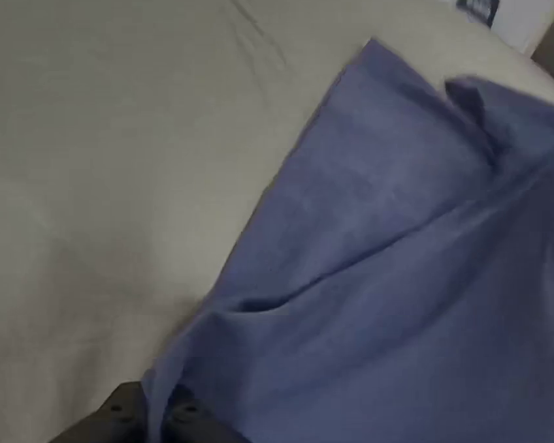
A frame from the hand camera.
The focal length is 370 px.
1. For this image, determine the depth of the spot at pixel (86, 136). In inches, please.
7.4 inches
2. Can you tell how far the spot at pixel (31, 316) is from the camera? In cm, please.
12.8 centimeters
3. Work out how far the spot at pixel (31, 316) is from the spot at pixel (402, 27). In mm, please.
626 millimeters
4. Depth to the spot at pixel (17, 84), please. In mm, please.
191 millimeters
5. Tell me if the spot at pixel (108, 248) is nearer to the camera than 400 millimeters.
yes
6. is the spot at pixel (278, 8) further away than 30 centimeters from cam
yes
